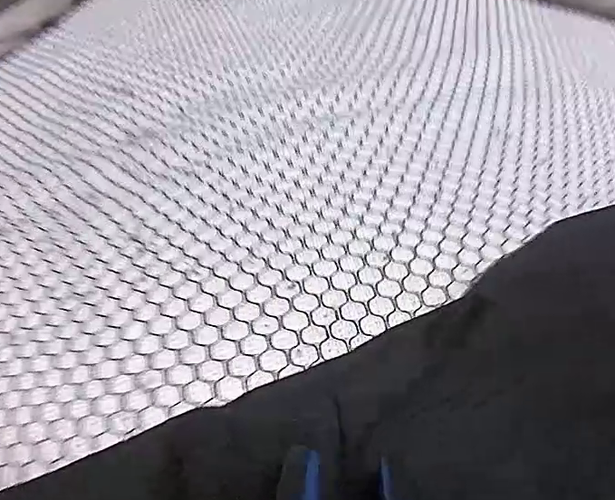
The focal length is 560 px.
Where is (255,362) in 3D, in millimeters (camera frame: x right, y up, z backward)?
(-19, -41, -202)

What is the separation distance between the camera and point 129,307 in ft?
0.714

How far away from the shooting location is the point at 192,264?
0.235 meters

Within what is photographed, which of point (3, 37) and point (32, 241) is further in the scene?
point (3, 37)

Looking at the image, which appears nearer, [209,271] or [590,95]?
[209,271]

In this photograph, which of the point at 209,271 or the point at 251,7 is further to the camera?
the point at 251,7

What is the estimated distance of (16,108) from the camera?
331 millimetres

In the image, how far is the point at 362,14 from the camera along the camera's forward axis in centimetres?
42.9

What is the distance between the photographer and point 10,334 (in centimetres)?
20.5

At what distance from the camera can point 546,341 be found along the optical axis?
13.8 centimetres

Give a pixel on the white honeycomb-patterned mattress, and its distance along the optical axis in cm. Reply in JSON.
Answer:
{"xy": [183, 190], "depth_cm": 26.8}

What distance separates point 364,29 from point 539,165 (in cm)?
18.6

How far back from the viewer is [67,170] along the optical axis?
28.1cm

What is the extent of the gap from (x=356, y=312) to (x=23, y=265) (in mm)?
151

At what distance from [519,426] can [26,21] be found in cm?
47.9

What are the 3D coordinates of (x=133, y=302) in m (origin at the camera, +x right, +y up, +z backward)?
(-0.071, -0.020, -0.219)

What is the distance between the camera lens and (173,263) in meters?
0.235

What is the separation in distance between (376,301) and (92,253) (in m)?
0.127
